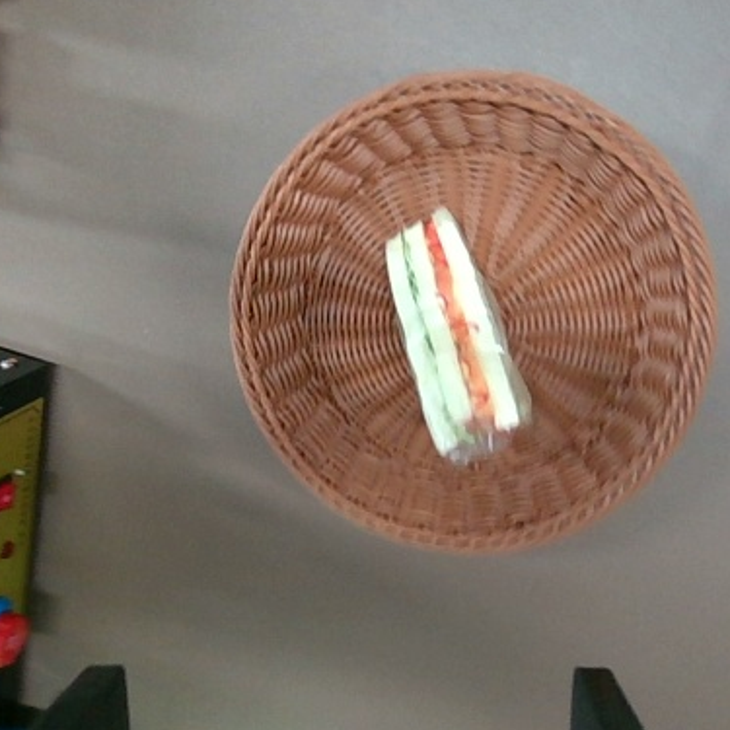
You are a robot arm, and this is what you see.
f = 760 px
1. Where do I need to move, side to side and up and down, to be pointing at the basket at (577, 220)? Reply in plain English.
11.6cm to the right and 13.3cm up in the tool frame.
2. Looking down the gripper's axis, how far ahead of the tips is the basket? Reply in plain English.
The basket: 32.6cm.
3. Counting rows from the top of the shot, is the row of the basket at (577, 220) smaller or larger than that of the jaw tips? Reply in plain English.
The row number is smaller for the basket at (577, 220).
